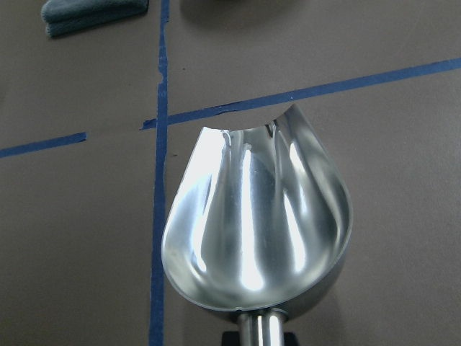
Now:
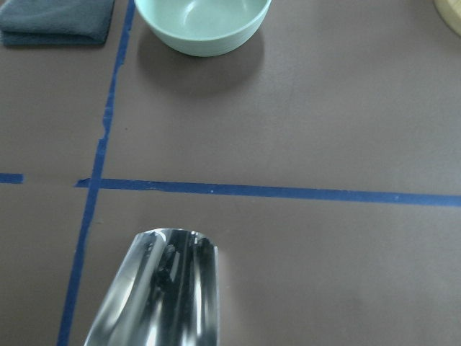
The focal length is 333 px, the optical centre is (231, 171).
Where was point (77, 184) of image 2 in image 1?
[143, 127]
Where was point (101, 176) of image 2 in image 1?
[168, 114]
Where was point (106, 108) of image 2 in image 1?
[160, 58]
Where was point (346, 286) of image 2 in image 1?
out of view
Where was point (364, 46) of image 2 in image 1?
out of view
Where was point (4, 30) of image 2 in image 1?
[51, 21]
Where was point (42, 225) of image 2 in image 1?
[112, 172]
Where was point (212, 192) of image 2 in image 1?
[292, 98]
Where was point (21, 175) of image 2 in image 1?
[84, 133]
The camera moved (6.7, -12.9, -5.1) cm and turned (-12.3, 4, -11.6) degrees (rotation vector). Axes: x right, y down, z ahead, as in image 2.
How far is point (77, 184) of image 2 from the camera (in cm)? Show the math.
Same point in image 1: (143, 127)
Lens distortion: small
Without the rotation = (143, 127) rotated by (12.3, -4, 11.6) degrees = (131, 28)
Parallax in y = 28 - 184 = -156 px
Pixels from centre = 28 - 171 = -143 px
Depth = (focal length * move down - pixels from centre * move ahead) / parallax = (333 * (-12.9) - (-143) * (-5.1)) / (-156) = (-4295.7 - 729.3) / (-156) = -5025 / (-156) = 32.2 cm
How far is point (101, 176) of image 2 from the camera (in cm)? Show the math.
Same point in image 1: (168, 114)
Lens distortion: small
Without the rotation = (168, 114) rotated by (12.3, -4, 11.6) degrees = (160, 20)
Parallax in y = 20 - 176 = -156 px
Pixels from centre = 20 - 171 = -151 px
Depth = (focal length * move down - pixels from centre * move ahead) / parallax = (333 * (-12.9) - (-151) * (-5.1)) / (-156) = (-4295.7 - 770.1) / (-156) = -5065.8 / (-156) = 32.5 cm
